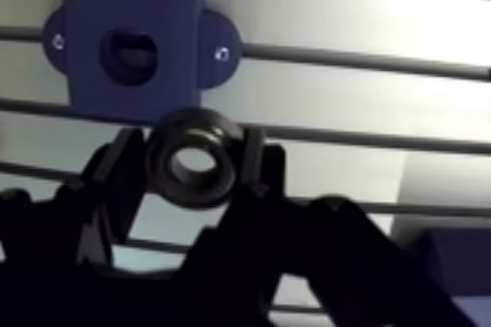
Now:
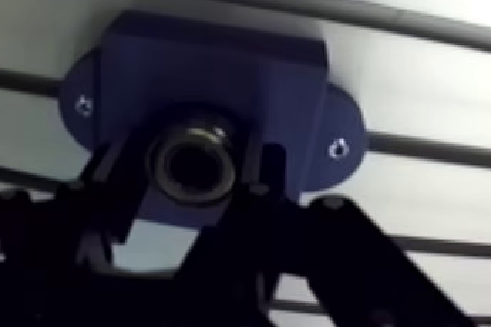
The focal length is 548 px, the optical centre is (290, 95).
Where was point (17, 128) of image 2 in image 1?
[17, 67]
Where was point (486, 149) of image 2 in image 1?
[341, 55]
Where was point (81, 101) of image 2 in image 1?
[56, 38]
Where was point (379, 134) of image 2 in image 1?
[252, 44]
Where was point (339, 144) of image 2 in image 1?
[222, 51]
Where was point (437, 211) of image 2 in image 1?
[310, 104]
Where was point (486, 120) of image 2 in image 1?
[330, 28]
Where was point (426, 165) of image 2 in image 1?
[293, 67]
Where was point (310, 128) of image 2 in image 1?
[194, 36]
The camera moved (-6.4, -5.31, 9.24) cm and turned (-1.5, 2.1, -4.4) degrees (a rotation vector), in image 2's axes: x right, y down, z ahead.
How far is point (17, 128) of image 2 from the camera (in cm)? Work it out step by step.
In image 1: (17, 67)
Lens distortion: too large to triangulate
Depth ≈ 21.3 cm
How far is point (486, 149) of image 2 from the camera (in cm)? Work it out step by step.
In image 1: (341, 55)
Lens distortion: too large to triangulate
Depth ≈ 22.3 cm
